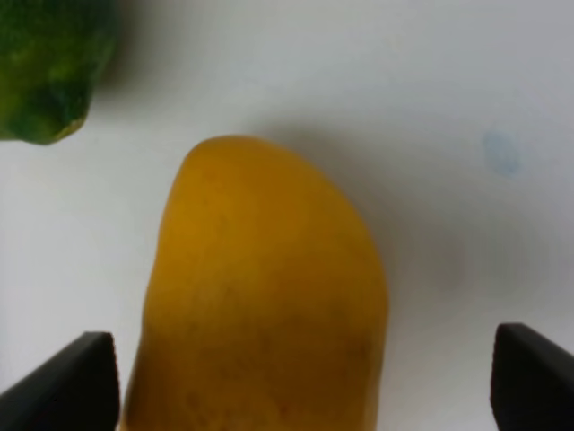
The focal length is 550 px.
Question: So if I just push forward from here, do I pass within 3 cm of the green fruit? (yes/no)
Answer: No

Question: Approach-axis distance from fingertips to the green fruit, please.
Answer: 2.6 cm

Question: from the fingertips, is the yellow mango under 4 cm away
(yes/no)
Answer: Yes

